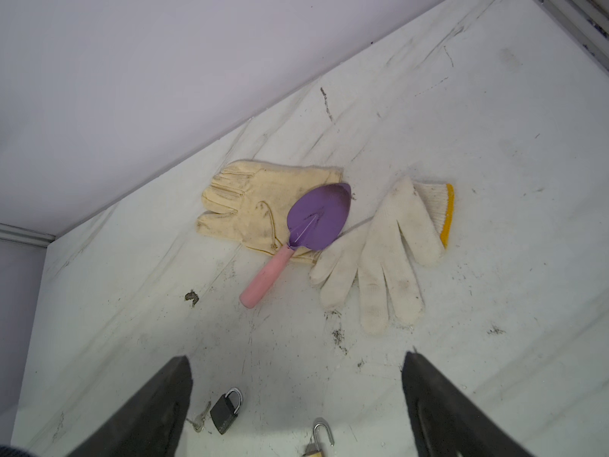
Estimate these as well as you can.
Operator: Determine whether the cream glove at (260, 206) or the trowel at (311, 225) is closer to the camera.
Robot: The trowel is closer.
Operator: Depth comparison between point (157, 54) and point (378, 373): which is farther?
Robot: Looks like point (157, 54).
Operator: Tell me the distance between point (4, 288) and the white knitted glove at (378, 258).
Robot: I'd say 89.4 cm.
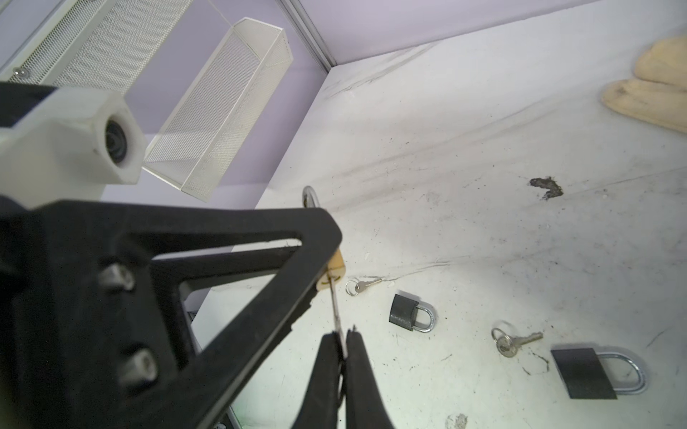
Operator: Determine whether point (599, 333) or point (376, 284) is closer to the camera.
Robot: Point (599, 333) is closer.
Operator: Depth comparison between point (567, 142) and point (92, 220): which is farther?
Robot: Looks like point (567, 142).
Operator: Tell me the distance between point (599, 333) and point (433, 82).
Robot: I'd say 38.8 cm.
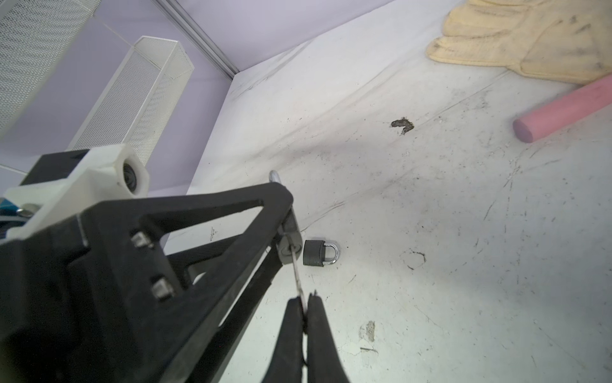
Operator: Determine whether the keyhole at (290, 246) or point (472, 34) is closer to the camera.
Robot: The keyhole at (290, 246) is closer.
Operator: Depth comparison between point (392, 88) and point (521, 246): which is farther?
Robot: Looks like point (392, 88).
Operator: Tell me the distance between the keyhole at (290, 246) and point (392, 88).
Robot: I'd say 31.6 cm.
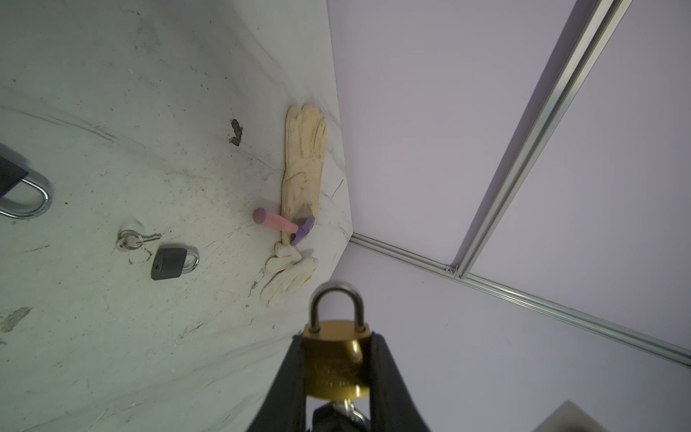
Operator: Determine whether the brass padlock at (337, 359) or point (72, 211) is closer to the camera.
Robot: The brass padlock at (337, 359) is closer.
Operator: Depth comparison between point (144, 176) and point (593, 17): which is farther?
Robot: Looks like point (593, 17).
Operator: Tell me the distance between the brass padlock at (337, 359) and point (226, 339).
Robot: I'd say 41.1 cm.
